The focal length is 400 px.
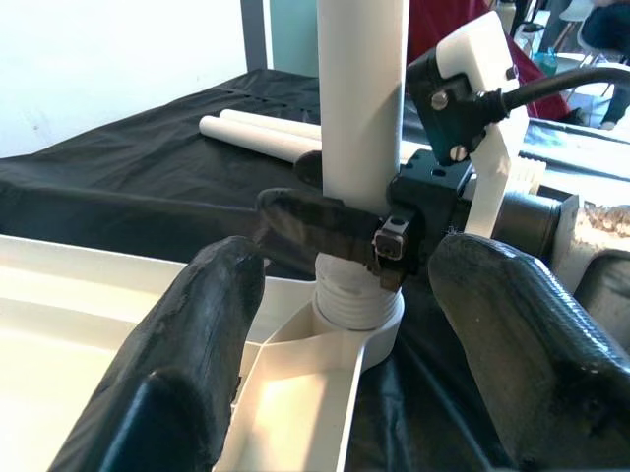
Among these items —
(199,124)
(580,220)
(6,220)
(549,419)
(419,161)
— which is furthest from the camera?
(199,124)

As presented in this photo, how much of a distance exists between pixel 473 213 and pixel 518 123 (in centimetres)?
4.0

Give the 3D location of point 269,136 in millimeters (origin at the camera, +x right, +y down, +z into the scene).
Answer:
(-56, -109, 439)

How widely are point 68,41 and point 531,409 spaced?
1.977ft

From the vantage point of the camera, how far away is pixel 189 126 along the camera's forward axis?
516 millimetres

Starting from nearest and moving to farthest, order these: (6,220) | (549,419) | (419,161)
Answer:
1. (549,419)
2. (419,161)
3. (6,220)

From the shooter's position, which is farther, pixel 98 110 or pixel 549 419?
pixel 98 110

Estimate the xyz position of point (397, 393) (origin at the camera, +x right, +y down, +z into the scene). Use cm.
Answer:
(4.4, 9.1, 22.9)

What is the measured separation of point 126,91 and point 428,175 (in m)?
0.537

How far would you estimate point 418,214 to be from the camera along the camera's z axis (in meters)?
0.174

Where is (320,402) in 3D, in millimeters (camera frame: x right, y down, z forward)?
(0, 90, 213)

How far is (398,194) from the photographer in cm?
17.8

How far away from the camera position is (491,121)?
0.145 metres

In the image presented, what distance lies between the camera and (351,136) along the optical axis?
0.174 meters

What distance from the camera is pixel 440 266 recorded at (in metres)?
0.096

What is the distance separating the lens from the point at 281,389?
0.218m

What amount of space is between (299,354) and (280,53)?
76.8cm

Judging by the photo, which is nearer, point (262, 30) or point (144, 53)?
point (144, 53)

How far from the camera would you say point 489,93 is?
0.142 metres

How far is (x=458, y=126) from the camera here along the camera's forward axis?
0.153 m

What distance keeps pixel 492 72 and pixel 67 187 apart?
0.364 meters

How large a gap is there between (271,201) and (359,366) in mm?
101

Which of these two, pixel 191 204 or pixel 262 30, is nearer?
pixel 191 204
